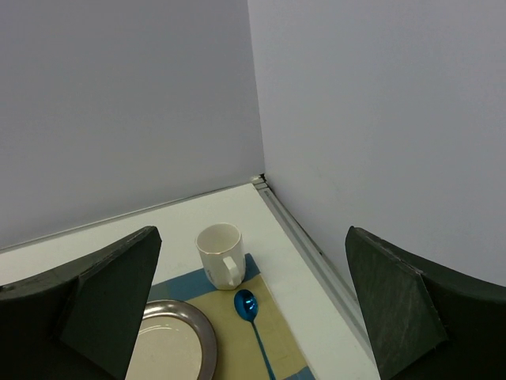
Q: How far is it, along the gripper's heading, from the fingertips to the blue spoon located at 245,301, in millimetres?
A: 129mm
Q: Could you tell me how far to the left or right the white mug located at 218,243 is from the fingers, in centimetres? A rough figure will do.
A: left: 6cm
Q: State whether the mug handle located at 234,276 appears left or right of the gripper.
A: left
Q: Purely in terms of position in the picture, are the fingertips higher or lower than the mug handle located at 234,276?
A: higher
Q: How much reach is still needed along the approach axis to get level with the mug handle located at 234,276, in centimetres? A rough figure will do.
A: 15cm
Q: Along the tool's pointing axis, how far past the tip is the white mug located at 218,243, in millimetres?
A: 225mm
